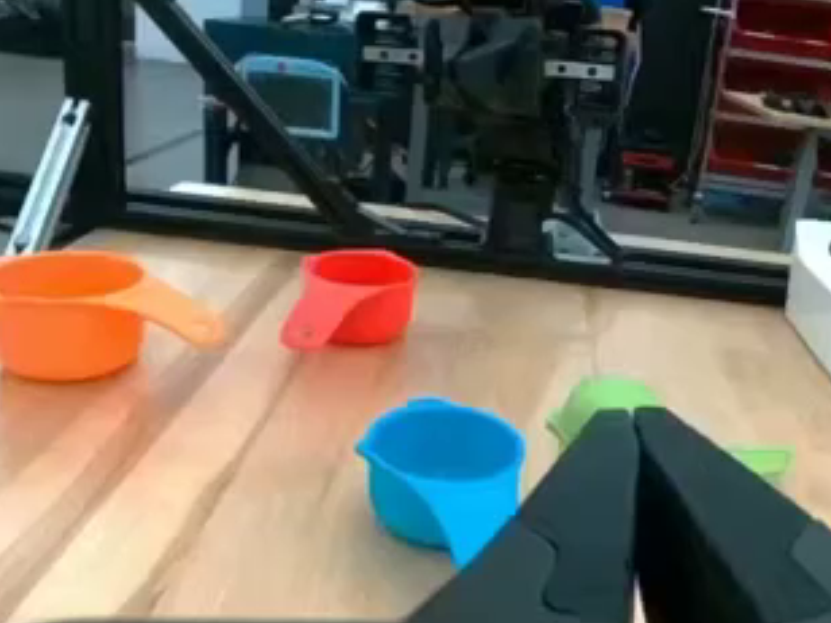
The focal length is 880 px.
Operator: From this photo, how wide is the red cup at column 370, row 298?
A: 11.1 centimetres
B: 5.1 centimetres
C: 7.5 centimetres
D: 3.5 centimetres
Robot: C
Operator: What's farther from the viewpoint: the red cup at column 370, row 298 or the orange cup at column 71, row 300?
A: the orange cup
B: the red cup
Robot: B
